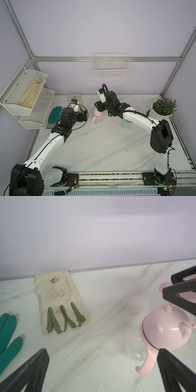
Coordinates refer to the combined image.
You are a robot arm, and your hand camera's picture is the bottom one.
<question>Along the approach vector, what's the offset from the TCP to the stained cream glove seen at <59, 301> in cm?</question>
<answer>26.3</answer>
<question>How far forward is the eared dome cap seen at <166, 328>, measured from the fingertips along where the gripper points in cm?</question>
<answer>6.0</answer>
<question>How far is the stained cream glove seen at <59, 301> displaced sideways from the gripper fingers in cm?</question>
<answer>left by 15.5</answer>
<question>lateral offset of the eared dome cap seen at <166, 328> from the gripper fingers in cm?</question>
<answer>right by 9.1</answer>
